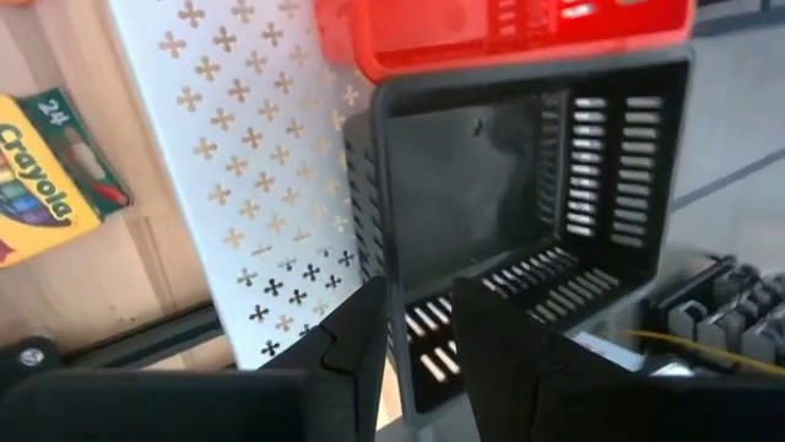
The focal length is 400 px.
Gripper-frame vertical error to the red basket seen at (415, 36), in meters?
0.071 up
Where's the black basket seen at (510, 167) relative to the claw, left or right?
right
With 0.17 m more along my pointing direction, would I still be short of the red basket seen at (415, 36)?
Nope.
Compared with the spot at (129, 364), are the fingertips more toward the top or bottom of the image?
Top.
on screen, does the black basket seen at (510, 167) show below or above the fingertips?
Above.
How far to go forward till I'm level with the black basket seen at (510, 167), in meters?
0.108
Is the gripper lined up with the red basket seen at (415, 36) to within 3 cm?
Nope.
